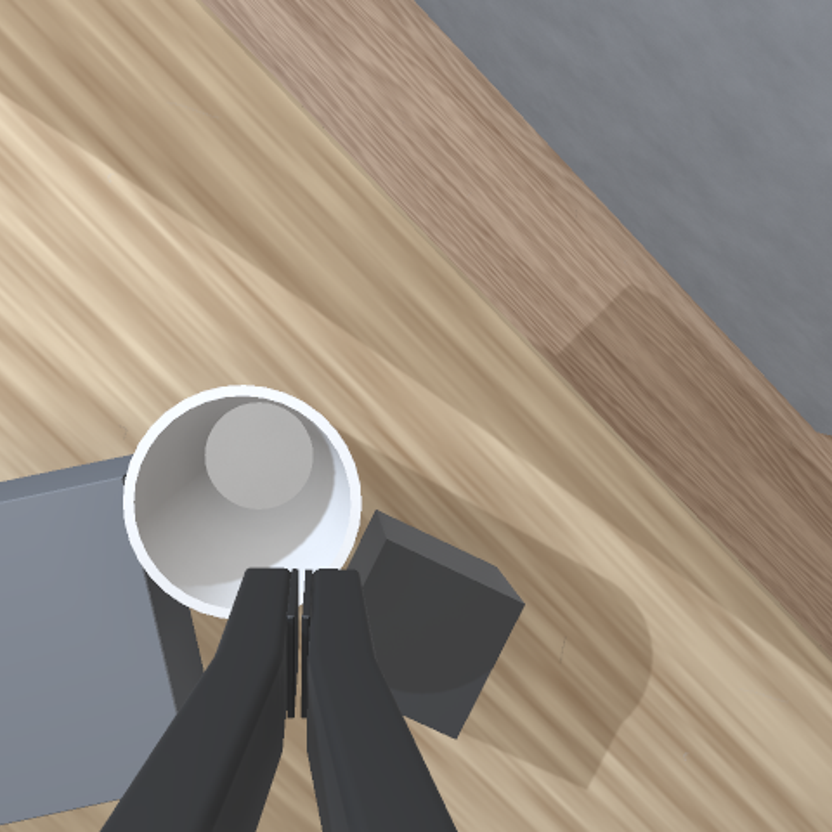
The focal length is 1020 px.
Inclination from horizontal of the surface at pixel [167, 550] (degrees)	84°
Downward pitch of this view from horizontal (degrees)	82°
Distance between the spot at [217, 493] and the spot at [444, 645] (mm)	102 mm
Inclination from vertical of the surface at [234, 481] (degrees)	90°
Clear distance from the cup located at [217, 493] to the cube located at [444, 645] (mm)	21 mm
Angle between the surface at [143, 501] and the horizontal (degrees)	84°
